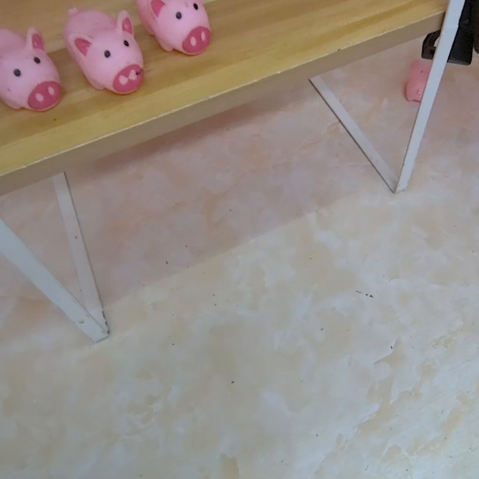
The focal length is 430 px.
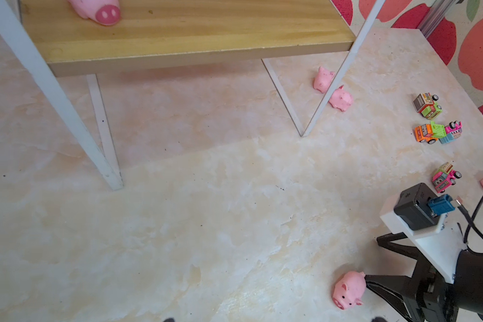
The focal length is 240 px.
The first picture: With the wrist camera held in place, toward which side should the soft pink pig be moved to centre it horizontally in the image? right
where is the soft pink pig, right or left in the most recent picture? right
